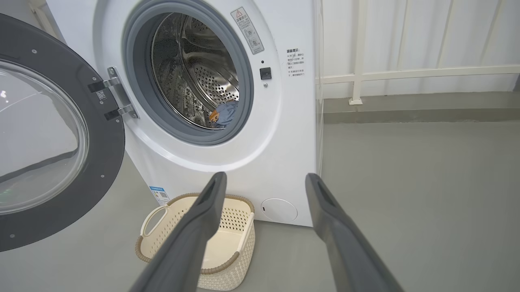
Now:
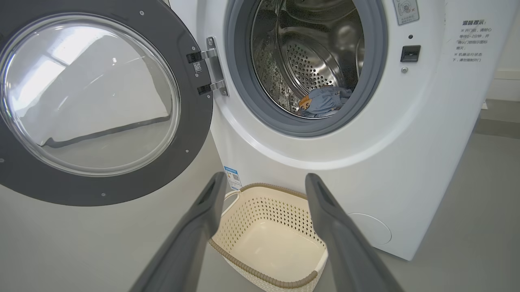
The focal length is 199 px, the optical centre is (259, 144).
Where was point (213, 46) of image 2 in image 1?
[114, 75]
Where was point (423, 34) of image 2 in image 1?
[269, 59]
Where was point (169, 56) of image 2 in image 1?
[69, 88]
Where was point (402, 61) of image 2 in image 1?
[262, 78]
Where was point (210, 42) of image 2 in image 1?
[111, 71]
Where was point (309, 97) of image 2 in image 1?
[217, 111]
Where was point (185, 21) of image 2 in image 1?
[83, 55]
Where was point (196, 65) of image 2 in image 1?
[99, 93]
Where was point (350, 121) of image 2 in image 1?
[243, 126]
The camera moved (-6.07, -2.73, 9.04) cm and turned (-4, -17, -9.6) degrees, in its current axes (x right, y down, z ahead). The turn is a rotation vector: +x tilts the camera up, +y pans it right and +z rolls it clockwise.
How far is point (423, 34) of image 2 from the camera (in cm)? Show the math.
Match in image 1: (269, 59)
Lens distortion: too large to triangulate
Depth ≈ 25.3 cm
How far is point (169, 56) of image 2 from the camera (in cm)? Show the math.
Match in image 1: (69, 88)
Lens distortion: too large to triangulate
Depth ≈ 40.9 cm
